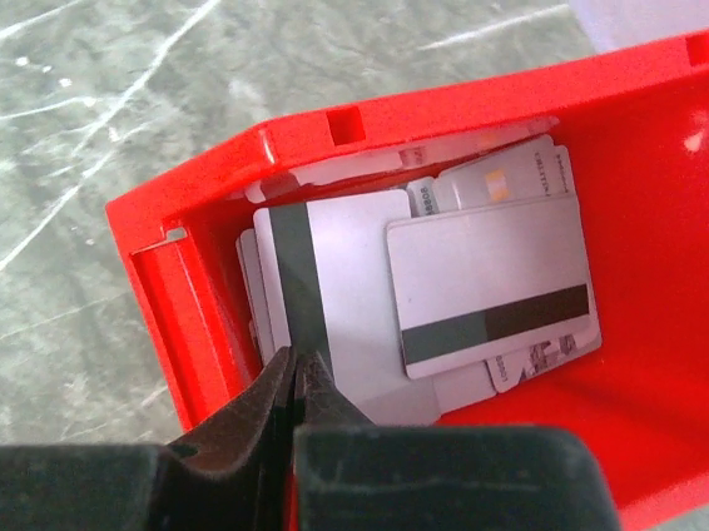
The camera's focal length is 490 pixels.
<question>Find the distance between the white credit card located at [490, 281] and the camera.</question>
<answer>17.4 centimeters</answer>
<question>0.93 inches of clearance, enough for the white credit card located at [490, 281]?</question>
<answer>No</answer>
